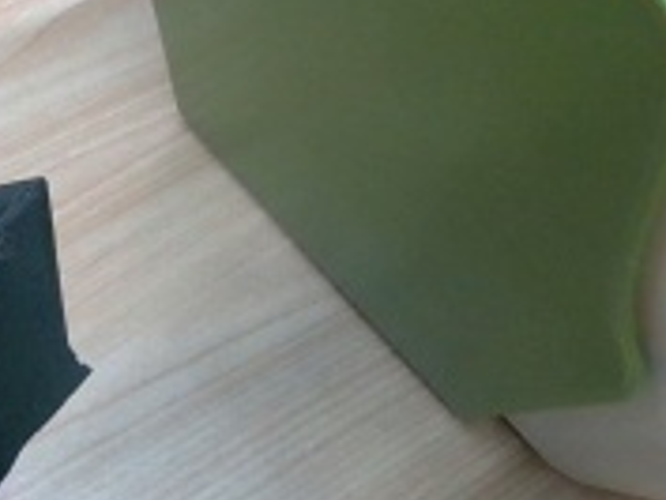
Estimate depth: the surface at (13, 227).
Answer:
Depth: 3 in.
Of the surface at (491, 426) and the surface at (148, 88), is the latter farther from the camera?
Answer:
yes
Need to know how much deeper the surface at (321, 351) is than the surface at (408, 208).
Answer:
It's 2 in farther away.
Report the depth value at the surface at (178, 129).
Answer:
About 9 in from the camera.
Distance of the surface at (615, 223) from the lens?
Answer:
It's roughly 4 in from the lens.
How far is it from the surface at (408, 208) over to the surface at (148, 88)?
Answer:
About 5 in.
